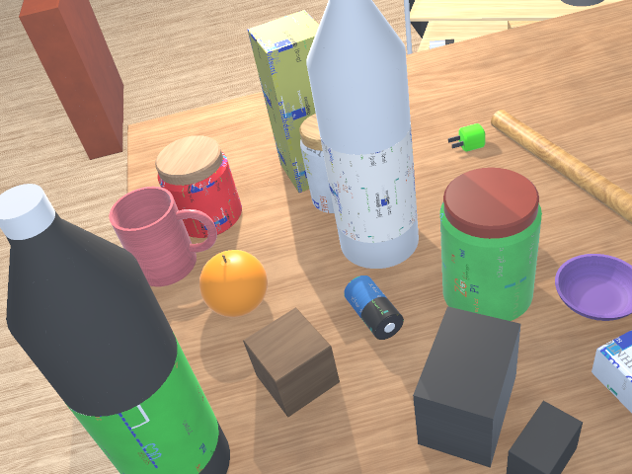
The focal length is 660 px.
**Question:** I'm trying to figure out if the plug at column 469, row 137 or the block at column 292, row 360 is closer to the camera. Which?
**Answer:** The block

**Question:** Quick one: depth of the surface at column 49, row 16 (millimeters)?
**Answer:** Approx. 1765 mm

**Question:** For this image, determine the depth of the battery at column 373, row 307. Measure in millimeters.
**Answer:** Approx. 633 mm

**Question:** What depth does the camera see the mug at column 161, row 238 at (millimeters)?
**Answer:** Approx. 701 mm

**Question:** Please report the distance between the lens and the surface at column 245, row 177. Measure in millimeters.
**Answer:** Approx. 864 mm

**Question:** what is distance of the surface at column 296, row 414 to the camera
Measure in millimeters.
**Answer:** Approx. 600 mm

